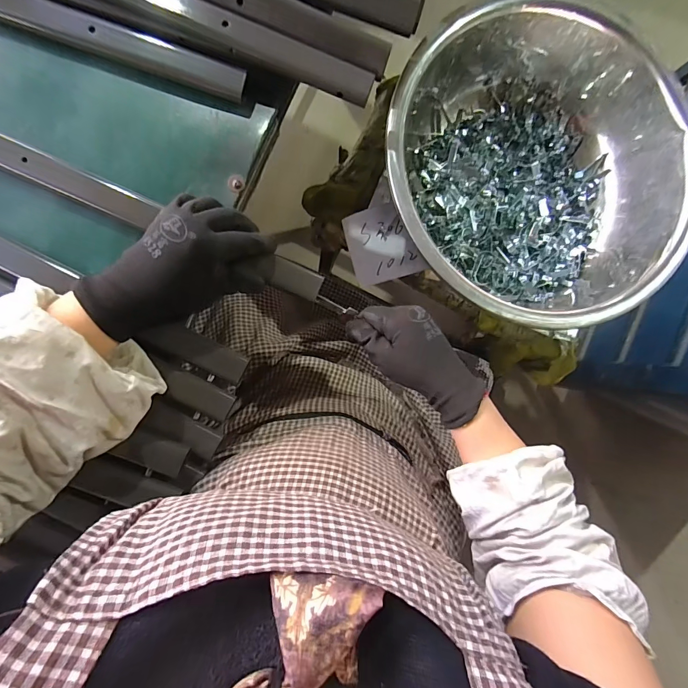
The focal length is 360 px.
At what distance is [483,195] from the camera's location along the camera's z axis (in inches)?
18.98

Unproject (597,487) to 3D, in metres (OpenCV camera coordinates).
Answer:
(0.892, 0.509, 1.254)

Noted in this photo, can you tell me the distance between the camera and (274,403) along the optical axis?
16.89 inches

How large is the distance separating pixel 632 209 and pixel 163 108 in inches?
22.64

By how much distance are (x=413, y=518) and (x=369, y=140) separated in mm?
478

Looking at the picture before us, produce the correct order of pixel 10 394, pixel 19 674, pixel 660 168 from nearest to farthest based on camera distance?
pixel 19 674 → pixel 10 394 → pixel 660 168

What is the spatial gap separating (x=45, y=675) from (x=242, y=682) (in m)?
0.075

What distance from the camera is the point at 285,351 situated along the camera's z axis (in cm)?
49.9

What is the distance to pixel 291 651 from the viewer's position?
143 millimetres

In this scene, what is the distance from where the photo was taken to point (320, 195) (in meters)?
0.505

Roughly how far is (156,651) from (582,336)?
1.139 m

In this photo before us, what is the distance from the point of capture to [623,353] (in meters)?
0.854

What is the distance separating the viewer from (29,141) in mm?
335

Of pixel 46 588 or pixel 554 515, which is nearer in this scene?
pixel 46 588

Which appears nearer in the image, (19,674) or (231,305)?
(19,674)

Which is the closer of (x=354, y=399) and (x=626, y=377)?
(x=354, y=399)

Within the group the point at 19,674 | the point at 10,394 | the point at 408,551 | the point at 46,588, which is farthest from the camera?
the point at 10,394

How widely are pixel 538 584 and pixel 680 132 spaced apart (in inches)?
21.19

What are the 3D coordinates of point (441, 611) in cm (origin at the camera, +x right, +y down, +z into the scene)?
(4.9, 13.6, 17.7)

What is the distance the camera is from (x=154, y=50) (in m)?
0.340

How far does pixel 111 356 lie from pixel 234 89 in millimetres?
272

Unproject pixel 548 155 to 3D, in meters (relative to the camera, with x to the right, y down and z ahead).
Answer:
(0.284, -0.261, 0.515)

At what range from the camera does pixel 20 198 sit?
0.334 meters
